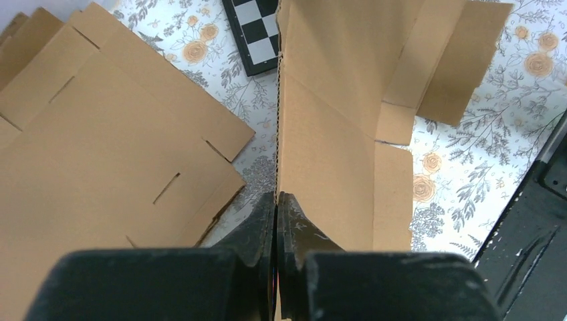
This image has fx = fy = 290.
From the camera, how far is point (x=400, y=146)?
A. 26.9 cm
B. 41.8 cm

B

How far does point (x=128, y=101) lie from the point of view of this shot?
A. 181.2 cm
B. 45.4 cm
C. 90.7 cm
D. 361.9 cm

B

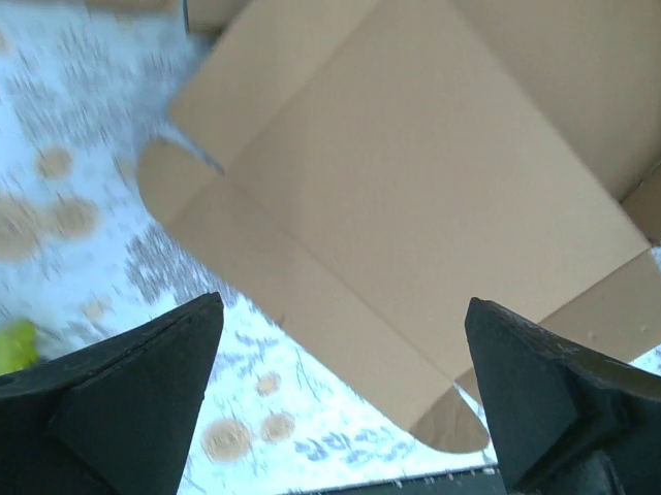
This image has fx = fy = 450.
From the camera, how far is point (x=152, y=198)?
A. 32.0 cm
B. 53.9 cm

A

How far does point (x=249, y=383) lie from the point of view of this shot?
A. 34.9 cm
B. 64.6 cm

A

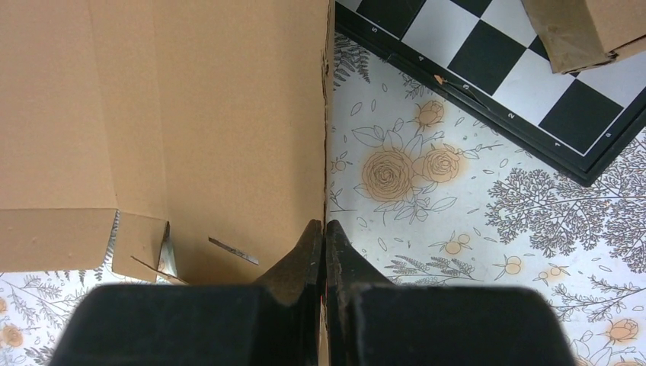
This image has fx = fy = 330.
From the camera, how far is point (x=464, y=56)?
A. 21.6 cm
B. 13.3 cm

A

How far does point (x=401, y=149) lie from the point of view of this shot?
A. 25.5 cm
B. 41.9 cm

A

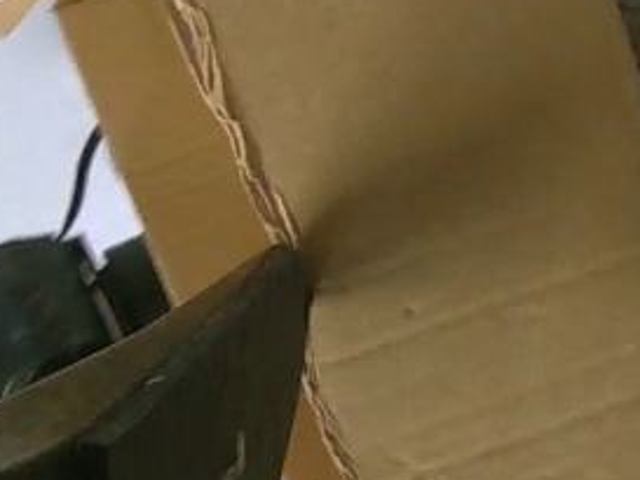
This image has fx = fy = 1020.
From the camera, how far is point (x=355, y=90)?
A. 31.1 cm
B. 14.2 cm

B

How far does point (x=338, y=375) lie from the point of view of this shot?
A. 53.9 cm
B. 101.3 cm
C. 28.7 cm
D. 15.2 cm

D

